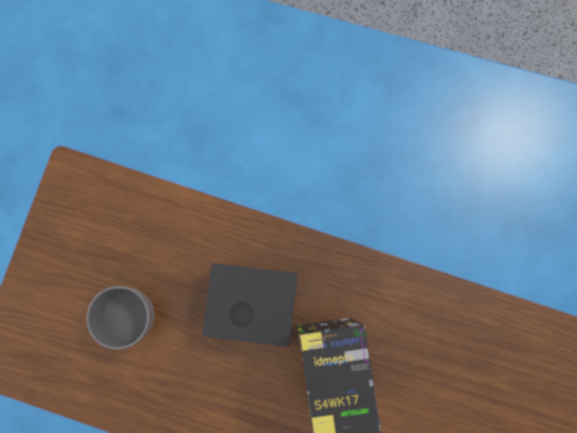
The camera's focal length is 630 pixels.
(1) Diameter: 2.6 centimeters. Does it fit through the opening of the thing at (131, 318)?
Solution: Yes.
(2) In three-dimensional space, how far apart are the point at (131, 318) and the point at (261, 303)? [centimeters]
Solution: Roughly 13.5 centimeters.
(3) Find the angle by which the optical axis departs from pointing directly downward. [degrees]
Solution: Roughly 6°.
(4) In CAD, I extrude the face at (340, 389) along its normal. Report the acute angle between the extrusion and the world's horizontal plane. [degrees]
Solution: Roughly 90°.
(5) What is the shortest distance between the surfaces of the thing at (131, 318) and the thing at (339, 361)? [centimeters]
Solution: Roughly 13.7 centimeters.
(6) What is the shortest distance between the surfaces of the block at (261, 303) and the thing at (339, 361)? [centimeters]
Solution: Roughly 0.6 centimeters.
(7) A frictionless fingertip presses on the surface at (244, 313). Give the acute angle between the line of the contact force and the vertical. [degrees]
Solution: Roughly 0°.
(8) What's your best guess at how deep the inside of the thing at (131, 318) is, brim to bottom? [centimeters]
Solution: Roughly 3.9 centimeters.
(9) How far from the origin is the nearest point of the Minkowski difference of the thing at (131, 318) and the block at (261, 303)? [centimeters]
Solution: Roughly 5.1 centimeters.
